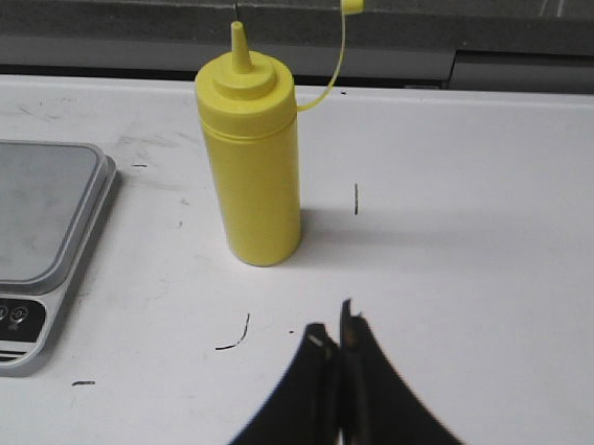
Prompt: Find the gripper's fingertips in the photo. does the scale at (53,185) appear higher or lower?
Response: Higher.

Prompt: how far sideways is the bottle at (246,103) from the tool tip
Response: Left 5.2 cm.

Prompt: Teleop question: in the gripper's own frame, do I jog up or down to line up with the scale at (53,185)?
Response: Down.

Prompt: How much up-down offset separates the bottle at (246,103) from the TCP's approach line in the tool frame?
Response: Up 2.9 cm.

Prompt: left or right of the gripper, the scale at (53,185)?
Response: Left.

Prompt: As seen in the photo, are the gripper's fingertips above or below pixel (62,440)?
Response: Above.

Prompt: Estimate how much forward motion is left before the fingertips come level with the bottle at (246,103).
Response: 20.6 cm.

